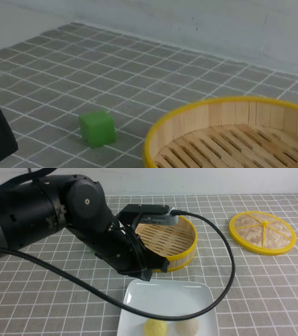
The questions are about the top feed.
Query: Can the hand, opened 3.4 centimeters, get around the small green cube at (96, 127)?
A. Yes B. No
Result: B
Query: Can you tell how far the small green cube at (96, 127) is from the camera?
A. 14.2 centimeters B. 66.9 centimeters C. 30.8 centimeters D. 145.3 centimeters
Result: B
